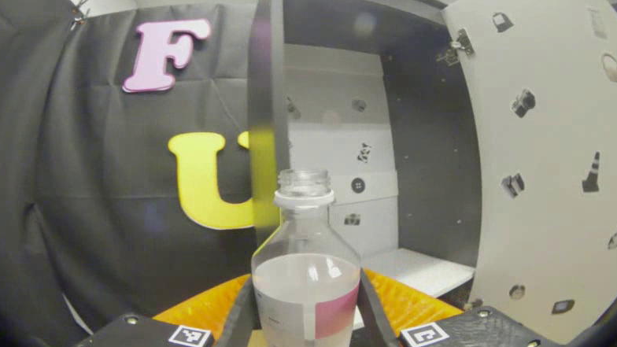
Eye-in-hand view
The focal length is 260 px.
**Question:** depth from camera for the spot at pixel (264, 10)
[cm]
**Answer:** Roughly 29.5 cm

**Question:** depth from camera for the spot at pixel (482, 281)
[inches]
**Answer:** Roughly 14.2 in

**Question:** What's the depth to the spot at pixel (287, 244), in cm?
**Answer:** Roughly 12.4 cm

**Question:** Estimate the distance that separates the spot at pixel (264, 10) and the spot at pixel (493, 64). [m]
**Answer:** Roughly 0.399 m

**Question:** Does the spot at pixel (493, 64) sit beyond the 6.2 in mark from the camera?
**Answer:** Yes

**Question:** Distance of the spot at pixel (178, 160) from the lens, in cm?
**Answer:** Roughly 64.6 cm

